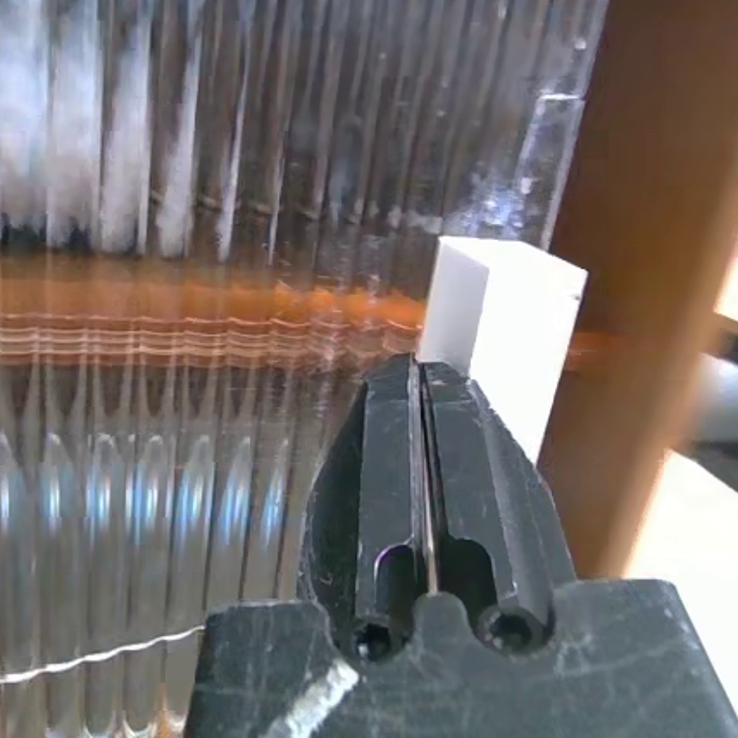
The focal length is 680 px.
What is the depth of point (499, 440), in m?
0.08
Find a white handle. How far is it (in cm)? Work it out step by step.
Position in the image: (504, 333)
Edge pixels: (425, 327), (564, 361)
Span in pixels = sqrt((564 - 425)^2 + (361 - 327)^2) = 143 px
True span ≈ 2.5 cm
Depth = focal length * true span / span in pixels = 680 * 2.5 / 143 = 11.9 cm
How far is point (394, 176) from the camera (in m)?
0.16
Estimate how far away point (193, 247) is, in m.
0.15
